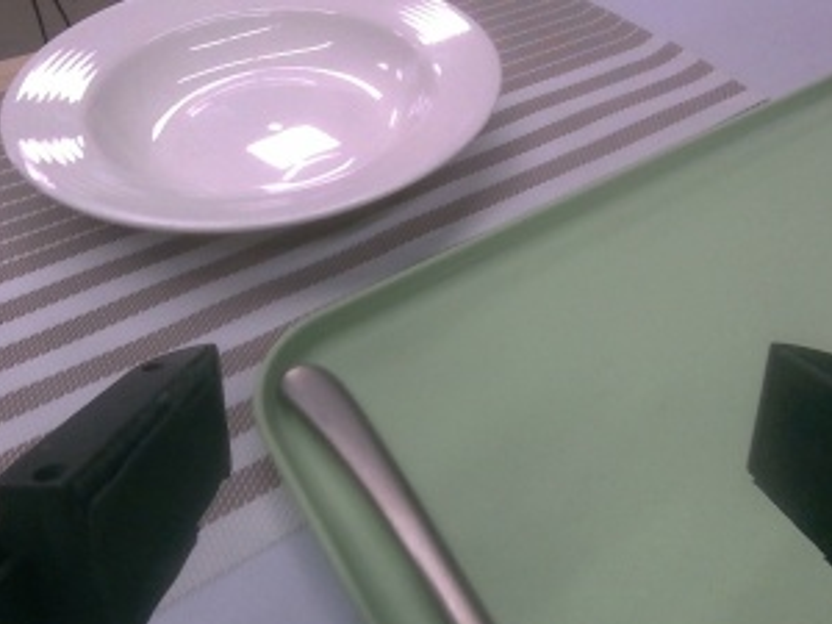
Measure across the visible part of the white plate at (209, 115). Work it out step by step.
True span ≈ 19.7 cm
Opposite edges: (1, 116), (486, 116)
Span in pixels = 486 − 1 = 485 px
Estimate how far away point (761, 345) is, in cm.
21.0
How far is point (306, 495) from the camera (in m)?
0.166
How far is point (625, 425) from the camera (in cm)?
19.0
